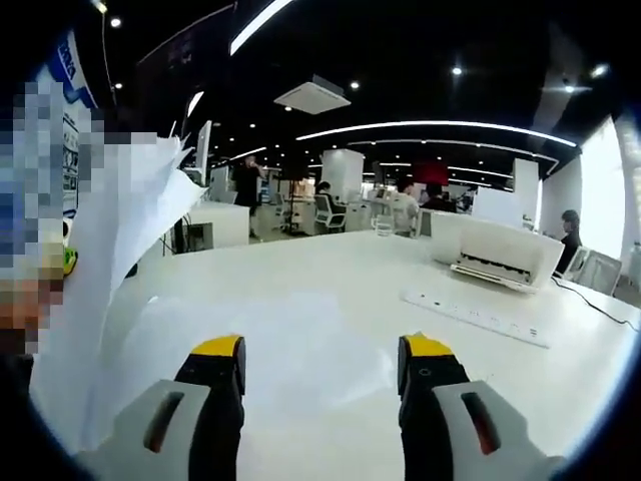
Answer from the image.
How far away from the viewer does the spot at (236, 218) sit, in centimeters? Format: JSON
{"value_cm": 184.8}
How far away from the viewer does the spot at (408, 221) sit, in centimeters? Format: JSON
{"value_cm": 236.7}
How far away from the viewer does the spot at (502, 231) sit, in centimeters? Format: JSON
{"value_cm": 39.6}
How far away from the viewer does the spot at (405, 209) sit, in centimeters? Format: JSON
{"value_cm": 235.5}
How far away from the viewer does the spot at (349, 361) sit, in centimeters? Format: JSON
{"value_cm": 18.6}
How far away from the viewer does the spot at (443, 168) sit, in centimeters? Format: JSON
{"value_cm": 243.3}
